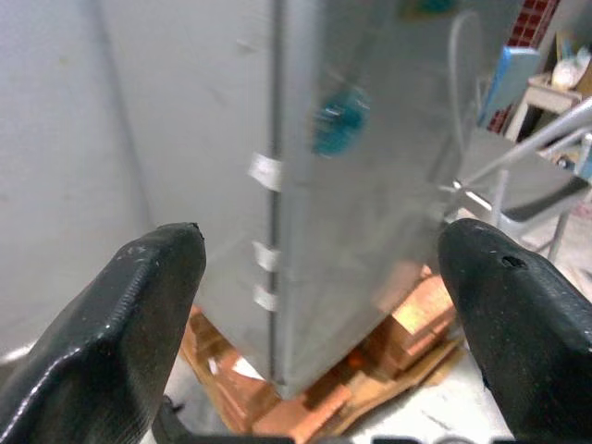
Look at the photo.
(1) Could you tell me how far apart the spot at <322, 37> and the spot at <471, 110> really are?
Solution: 42.6 centimeters
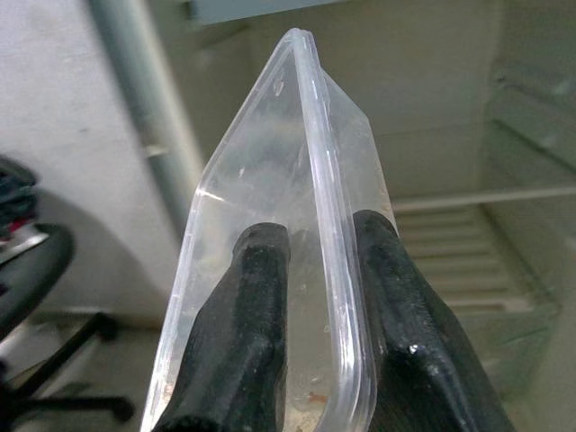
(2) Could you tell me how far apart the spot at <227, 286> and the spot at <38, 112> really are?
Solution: 93.5 centimeters
